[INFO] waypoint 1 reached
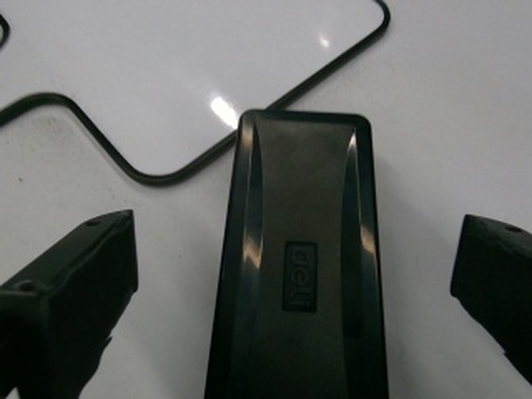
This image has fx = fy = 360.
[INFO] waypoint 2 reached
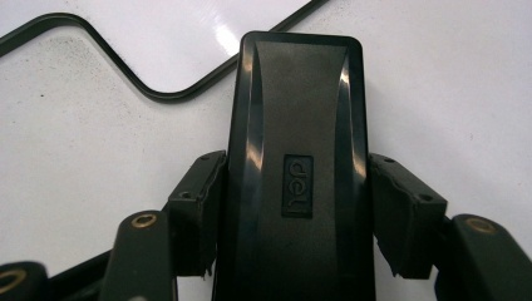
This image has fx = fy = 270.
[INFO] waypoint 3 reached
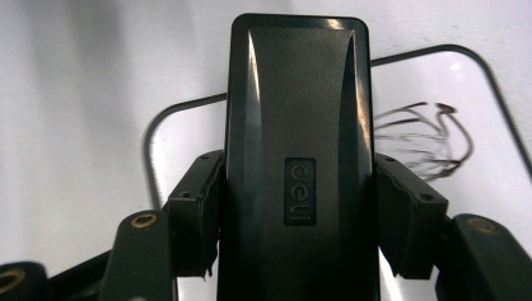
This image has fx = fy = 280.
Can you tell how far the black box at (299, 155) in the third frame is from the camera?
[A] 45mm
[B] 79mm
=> B
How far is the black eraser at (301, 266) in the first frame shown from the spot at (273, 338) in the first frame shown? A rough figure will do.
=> 22mm
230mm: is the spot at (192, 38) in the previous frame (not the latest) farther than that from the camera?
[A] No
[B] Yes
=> A
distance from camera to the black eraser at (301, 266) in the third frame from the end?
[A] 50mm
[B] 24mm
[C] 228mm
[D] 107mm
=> D
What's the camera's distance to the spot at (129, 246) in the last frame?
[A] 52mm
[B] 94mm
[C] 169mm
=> A
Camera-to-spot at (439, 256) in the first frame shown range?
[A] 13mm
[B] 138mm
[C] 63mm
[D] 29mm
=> B
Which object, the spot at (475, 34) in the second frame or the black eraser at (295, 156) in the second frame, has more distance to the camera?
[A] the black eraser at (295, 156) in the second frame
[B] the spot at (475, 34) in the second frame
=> B
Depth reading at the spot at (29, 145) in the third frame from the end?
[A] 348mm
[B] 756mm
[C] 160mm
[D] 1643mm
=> C
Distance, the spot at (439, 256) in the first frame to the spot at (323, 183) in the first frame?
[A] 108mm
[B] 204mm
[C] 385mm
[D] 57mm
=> D
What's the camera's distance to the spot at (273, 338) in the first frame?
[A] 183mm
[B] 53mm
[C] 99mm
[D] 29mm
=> C
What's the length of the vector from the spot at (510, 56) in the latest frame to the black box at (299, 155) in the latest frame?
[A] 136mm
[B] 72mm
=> A
